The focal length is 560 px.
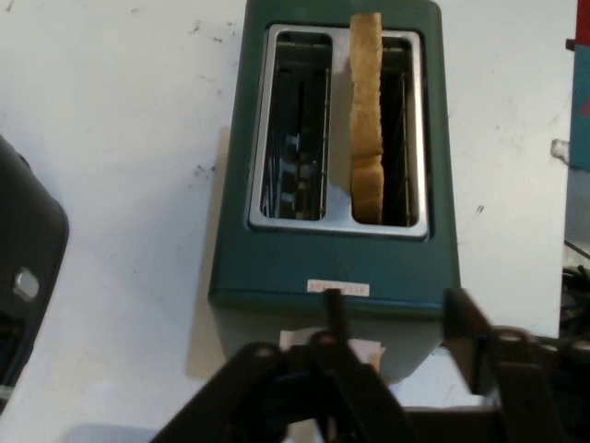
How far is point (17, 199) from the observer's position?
0.363 metres

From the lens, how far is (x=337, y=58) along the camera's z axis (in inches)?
13.04

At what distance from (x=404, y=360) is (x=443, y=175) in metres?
0.116

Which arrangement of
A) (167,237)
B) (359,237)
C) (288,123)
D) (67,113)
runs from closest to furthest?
(359,237), (288,123), (167,237), (67,113)

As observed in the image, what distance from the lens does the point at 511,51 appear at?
54.0 cm

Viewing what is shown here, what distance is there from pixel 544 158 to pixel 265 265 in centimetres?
32.3

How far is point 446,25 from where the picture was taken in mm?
552

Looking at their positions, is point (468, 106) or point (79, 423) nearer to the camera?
point (79, 423)

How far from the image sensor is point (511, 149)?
1.609 feet

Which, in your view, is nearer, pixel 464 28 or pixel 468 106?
pixel 468 106

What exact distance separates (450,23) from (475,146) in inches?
5.63

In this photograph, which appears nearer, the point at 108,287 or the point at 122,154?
the point at 108,287

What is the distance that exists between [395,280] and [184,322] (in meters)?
0.201

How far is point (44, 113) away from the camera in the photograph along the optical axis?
1.626 feet

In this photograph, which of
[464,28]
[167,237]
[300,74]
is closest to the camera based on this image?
[300,74]

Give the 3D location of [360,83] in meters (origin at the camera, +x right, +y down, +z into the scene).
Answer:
(0.031, -0.065, 0.265)

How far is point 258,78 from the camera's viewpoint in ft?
1.075

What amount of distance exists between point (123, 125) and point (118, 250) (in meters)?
0.119

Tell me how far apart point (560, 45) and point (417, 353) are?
1.244 ft

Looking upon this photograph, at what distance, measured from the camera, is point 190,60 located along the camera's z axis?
52.6cm

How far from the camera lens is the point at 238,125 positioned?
0.313m

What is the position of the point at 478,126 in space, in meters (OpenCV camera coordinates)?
(0.163, -0.084, 0.500)

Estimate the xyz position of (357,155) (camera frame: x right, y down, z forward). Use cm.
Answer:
(3.0, -3.2, 26.9)
